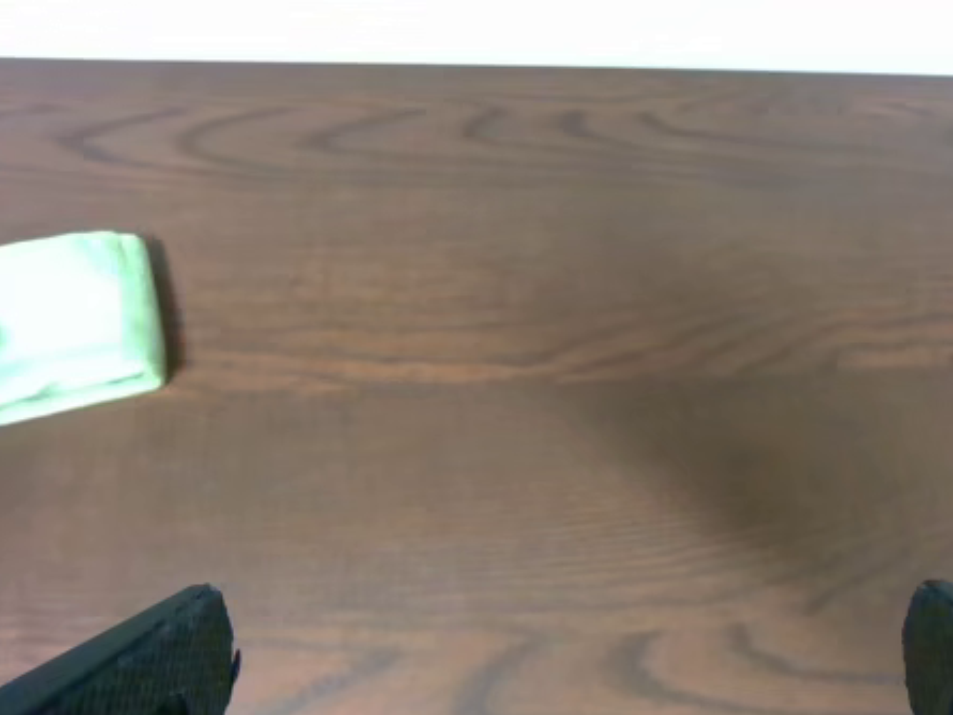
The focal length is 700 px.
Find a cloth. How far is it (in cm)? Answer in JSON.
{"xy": [46, 302], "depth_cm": 45.8}
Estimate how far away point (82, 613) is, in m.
0.407
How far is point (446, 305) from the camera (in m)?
0.533
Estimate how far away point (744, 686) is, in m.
0.426
